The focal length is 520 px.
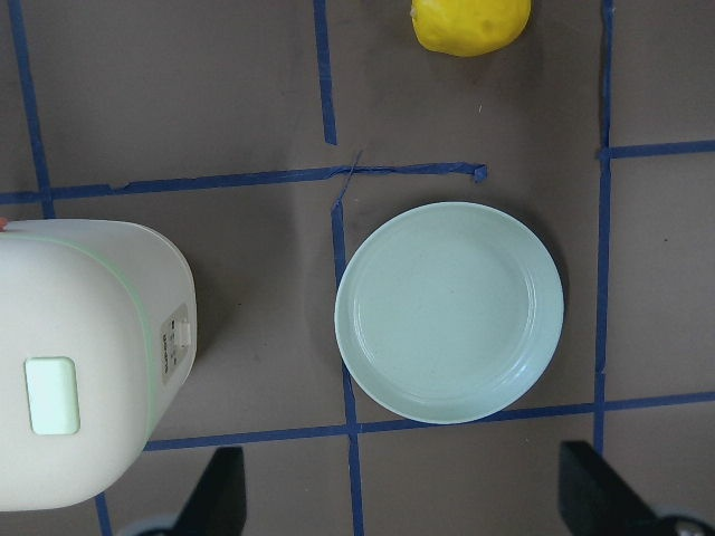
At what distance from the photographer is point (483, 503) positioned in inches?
20.21

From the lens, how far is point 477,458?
50.4cm

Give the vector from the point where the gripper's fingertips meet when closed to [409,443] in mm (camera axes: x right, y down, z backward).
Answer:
(33, 113, -337)

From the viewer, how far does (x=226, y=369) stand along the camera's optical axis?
0.474 meters

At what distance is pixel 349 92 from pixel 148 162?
0.180 m

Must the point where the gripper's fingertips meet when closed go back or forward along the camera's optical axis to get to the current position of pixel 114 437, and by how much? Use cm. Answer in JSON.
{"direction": "forward", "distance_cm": 13.6}

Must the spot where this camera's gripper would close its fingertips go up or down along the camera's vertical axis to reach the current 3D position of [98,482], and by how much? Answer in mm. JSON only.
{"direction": "down", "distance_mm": 68}

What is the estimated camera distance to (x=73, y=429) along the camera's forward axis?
0.285 metres

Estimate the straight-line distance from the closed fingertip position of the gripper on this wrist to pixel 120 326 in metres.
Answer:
0.199

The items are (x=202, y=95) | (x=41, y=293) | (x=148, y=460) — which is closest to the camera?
(x=41, y=293)

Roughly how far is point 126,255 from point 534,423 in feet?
1.291

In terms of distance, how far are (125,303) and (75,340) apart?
3.2 centimetres

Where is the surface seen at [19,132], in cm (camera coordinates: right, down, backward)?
(-28.6, -11.0, -42.7)

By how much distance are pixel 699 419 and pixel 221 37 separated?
568mm

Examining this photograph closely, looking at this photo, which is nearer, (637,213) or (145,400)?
(145,400)

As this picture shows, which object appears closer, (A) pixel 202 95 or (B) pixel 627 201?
(A) pixel 202 95

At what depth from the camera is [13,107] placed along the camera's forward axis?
0.423m

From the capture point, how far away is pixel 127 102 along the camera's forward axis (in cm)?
42.6

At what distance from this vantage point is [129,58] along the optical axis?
42.0cm

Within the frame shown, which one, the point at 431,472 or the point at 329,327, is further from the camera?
the point at 431,472

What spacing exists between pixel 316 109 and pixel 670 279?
1.175ft

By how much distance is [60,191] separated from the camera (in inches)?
17.22

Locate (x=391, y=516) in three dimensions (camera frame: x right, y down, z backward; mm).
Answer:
(27, 250, -511)

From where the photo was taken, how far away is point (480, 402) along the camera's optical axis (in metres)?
0.476

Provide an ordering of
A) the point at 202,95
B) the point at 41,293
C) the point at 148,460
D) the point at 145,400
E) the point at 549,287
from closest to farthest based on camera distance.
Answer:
the point at 41,293, the point at 145,400, the point at 202,95, the point at 549,287, the point at 148,460

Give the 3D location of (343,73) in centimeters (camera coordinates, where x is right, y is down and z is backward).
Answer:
(-1.7, -16.0, -43.0)

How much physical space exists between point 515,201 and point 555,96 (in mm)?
94
